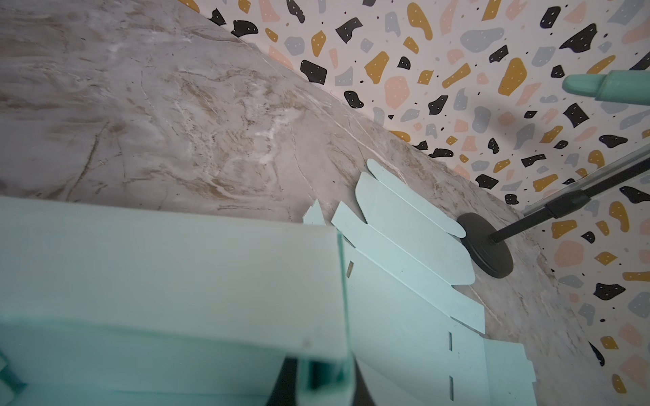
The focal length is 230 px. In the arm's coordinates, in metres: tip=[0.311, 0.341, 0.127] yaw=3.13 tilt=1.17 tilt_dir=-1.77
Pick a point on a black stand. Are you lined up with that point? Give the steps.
Black stand: pixel (484, 241)
Going straight down, the gripper lands at: (257, 360)
Error right in the image: about 0.356 m
Error up in the image: about 0.165 m
Image right, in the arm's axes = (cos(yaw), sin(yaw)) = (cos(3.13), sin(3.13)) = (-1.000, 0.012)
Image up, in the arm's axes = (-sin(yaw), cos(yaw)) = (-0.012, -1.000)
Move = error right * image right + error up * image up = 0.356 * (-1.000, 0.012) + 0.165 * (-0.012, -1.000) = (-0.358, -0.161) m
New position = tip + move = (0.311, 0.341) + (-0.358, -0.161) = (-0.047, 0.180) m
Distance to move = sqrt((-0.358)^2 + (-0.161)^2) = 0.393 m
Lined up (within 0.02 m)? 0.393 >= 0.02, so no
